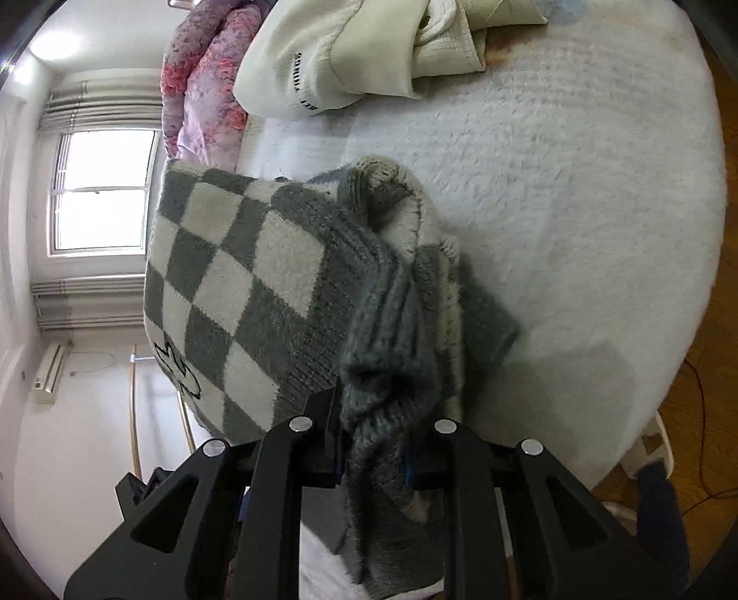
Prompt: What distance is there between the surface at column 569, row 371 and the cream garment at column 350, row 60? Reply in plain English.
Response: The distance is about 0.246 m.

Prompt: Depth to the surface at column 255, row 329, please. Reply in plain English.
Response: Maybe 0.122 m.

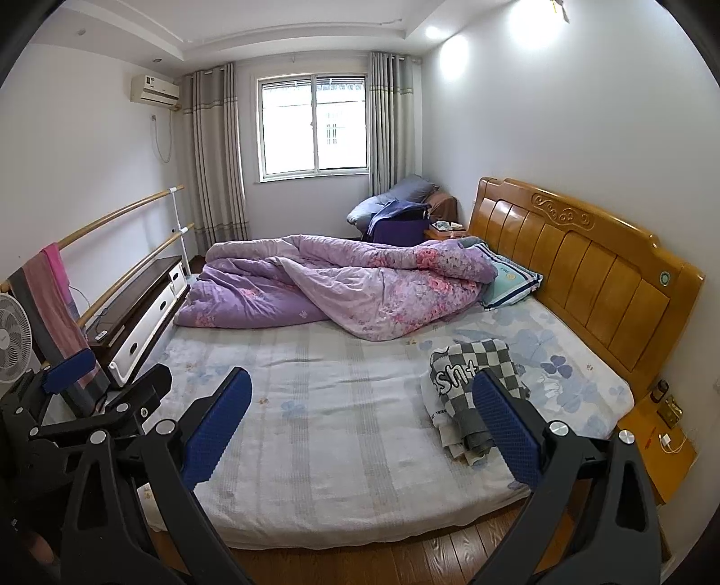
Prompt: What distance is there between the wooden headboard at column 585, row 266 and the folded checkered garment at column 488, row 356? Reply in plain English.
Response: The distance is about 0.745 m.

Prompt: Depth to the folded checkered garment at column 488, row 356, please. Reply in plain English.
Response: Maybe 0.809 m.

